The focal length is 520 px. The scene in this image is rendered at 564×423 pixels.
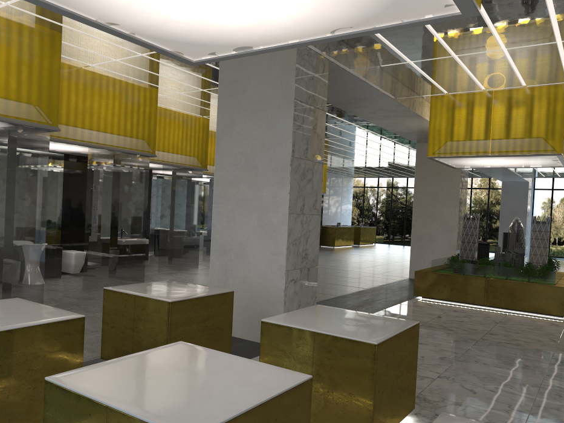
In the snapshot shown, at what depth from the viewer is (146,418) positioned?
113 inches

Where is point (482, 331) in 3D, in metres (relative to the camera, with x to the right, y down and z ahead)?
(4.22, 2.62, 12.50)

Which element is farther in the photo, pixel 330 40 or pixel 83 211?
pixel 83 211

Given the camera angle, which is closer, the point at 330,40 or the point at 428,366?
the point at 330,40

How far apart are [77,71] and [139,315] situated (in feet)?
26.6

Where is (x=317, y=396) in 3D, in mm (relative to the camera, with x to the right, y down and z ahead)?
(347, 1941, 5625)

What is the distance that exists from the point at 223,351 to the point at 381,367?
2.92 m

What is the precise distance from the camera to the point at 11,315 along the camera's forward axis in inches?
194

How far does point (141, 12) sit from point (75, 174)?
12.7 metres

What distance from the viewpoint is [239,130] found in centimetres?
978

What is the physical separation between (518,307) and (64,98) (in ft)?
42.7

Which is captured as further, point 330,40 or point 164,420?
point 330,40

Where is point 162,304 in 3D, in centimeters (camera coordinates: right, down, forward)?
(-156, 123, 663)

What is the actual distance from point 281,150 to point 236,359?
221 inches

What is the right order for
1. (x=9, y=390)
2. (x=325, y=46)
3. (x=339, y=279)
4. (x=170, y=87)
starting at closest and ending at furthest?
(x=9, y=390)
(x=325, y=46)
(x=170, y=87)
(x=339, y=279)

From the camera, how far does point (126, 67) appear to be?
12.7 metres

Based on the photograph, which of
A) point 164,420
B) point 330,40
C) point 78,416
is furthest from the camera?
point 330,40

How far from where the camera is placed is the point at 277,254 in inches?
368

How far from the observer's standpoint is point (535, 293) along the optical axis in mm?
15228

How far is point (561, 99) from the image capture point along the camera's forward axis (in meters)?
14.8

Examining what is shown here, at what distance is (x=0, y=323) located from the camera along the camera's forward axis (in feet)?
15.0

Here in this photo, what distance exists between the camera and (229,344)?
25.8 feet

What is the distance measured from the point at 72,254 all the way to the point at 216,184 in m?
7.59
